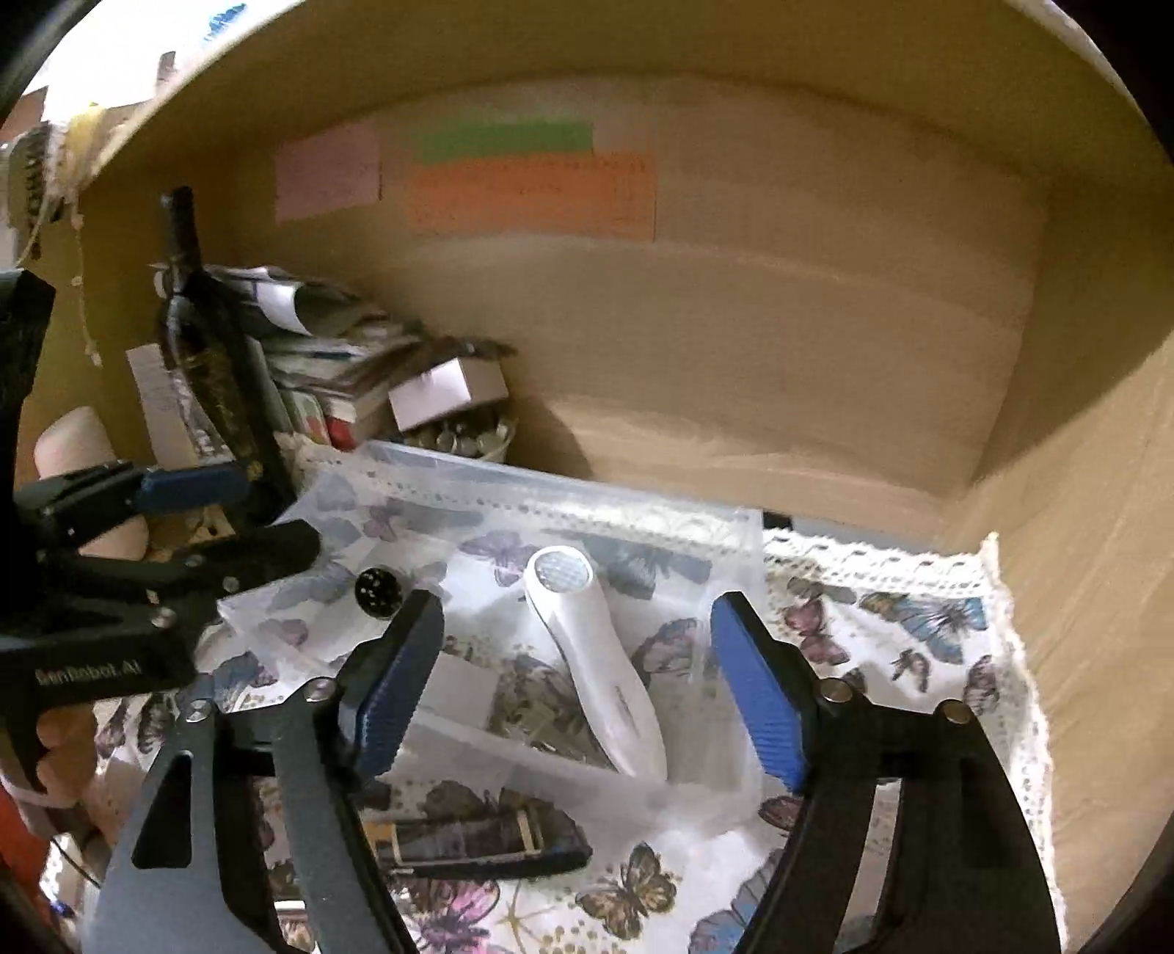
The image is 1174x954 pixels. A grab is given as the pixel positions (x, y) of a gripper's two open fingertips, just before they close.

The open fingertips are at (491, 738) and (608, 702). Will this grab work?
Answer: No

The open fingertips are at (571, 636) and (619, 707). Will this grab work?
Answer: No

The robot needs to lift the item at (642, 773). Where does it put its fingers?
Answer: [[548, 687], [637, 654]]

